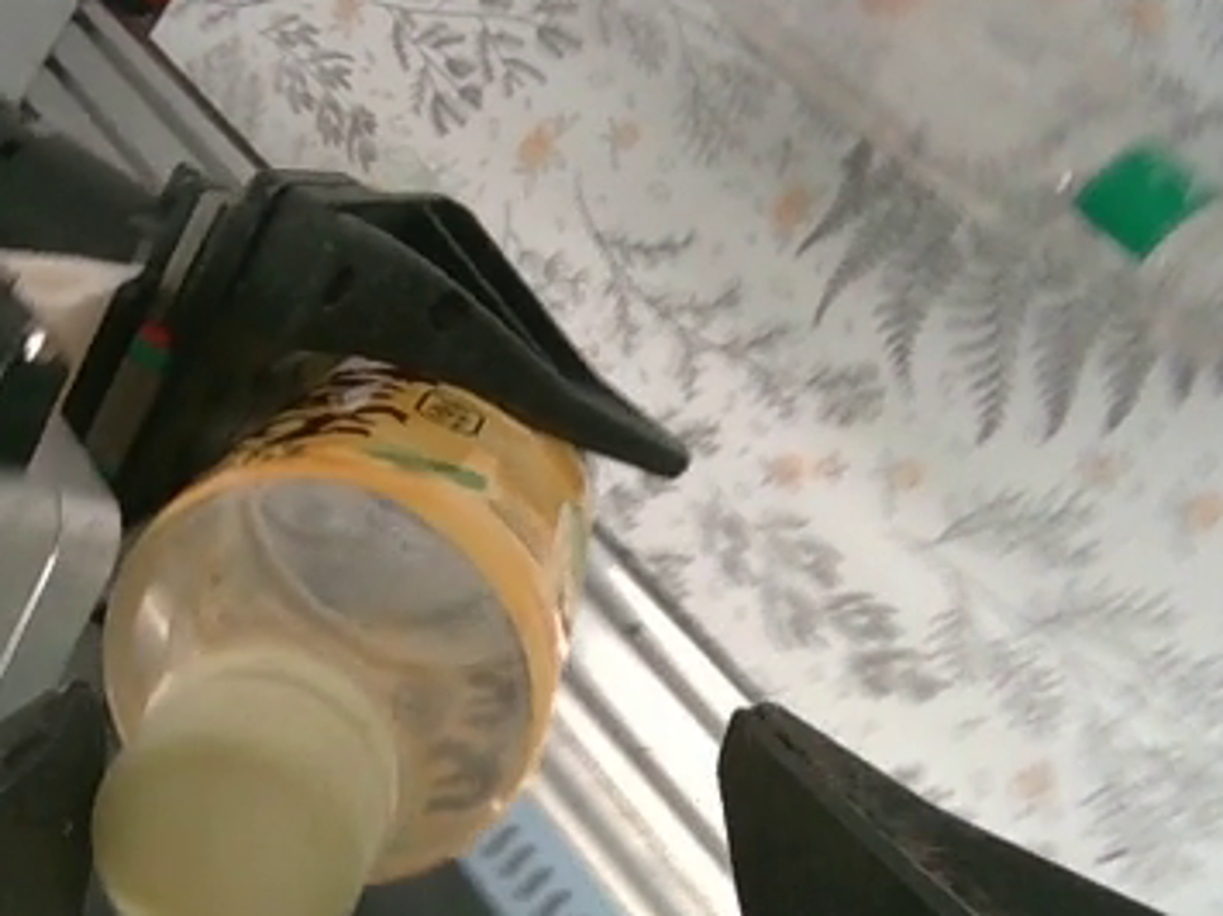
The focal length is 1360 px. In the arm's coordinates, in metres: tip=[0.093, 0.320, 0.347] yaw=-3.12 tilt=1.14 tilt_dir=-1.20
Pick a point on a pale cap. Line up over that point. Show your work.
Pale cap: pixel (232, 831)
Spot straight below the gripper: (411, 723)
Error right in the image ≈ -0.008 m
Error up in the image ≈ -0.011 m
Image right, in the arm's axes = (cos(yaw), sin(yaw)) = (cos(-3.12), sin(-3.12)) = (-1.000, -0.022)
Image up, in the arm's axes = (-sin(yaw), cos(yaw)) = (0.022, -1.000)
Move = error right × image right + error up × image up = -0.008 × (-1.000, -0.022) + (-0.011) × (0.022, -1.000) = (0.008, 0.011) m
New position = tip + move = (0.093, 0.320) + (0.008, 0.011) = (0.101, 0.331) m
Length of the move = √(0.008² + 0.011²) = 0.014 m
Lined up before moving (within 0.02 m)? 0.014 < 0.02, so yes
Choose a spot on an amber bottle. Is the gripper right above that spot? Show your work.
Amber bottle: pixel (391, 594)
Spot straight below the gripper: (411, 723)
Error right in the image ≈ -0.014 m
Error up in the image ≈ 0.017 m
Image right, in the arm's axes = (cos(yaw), sin(yaw)) = (cos(-3.12), sin(-3.12)) = (-1.000, -0.022)
Image up, in the arm's axes = (-sin(yaw), cos(yaw)) = (0.022, -1.000)
Move = error right × image right + error up × image up = -0.014 × (-1.000, -0.022) + 0.017 × (0.022, -1.000) = (0.014, -0.017) m
New position = tip + move = (0.093, 0.320) + (0.014, -0.017) = (0.107, 0.303) m
Length of the move = √(0.014² + (-0.017)²) = 0.022 m
Lined up (within 0.02 m)? 0.022 ≥ 0.02, so no
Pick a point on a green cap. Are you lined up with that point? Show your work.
Green cap: pixel (1142, 194)
Spot straight below the gripper: (411, 723)
Error right in the image ≈ 0.039 m
Error up in the image ≈ 0.151 m
Image right, in the arm's axes = (cos(yaw), sin(yaw)) = (cos(-3.12), sin(-3.12)) = (-1.000, -0.022)
Image up, in the arm's axes = (-sin(yaw), cos(yaw)) = (0.022, -1.000)
Move = error right × image right + error up × image up = 0.039 × (-1.000, -0.022) + 0.151 × (0.022, -1.000) = (-0.036, -0.152) m
New position = tip + move = (0.093, 0.320) + (-0.036, -0.152) = (0.057, 0.168) m
Length of the move = √((-0.036)² + (-0.152)²) = 0.156 m
Lined up (within 0.02 m)? 0.156 ≥ 0.02, so no
